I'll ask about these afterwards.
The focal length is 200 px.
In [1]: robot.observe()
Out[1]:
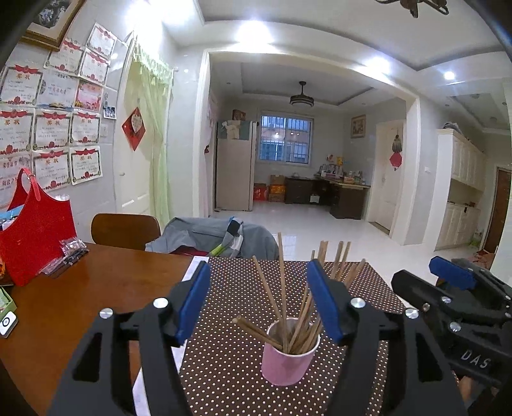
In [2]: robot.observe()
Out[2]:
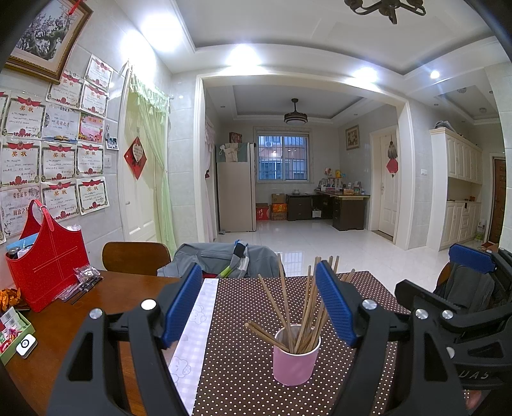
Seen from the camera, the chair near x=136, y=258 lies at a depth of 82 cm.
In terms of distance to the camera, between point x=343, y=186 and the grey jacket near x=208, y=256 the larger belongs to point x=343, y=186.
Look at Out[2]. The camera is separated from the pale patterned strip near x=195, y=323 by 43 cm.
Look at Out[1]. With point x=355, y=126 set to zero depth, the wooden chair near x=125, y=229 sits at -255 cm.
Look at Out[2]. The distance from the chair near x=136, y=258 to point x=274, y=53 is 226 cm.
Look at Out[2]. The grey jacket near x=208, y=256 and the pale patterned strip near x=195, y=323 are 39 cm apart.
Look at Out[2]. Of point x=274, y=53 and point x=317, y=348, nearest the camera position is point x=317, y=348.
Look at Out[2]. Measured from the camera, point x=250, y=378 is 27 cm away.
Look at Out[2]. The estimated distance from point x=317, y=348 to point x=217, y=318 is 30 cm.
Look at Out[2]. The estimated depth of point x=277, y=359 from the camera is 26 cm.
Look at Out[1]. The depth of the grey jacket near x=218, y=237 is 75 cm.
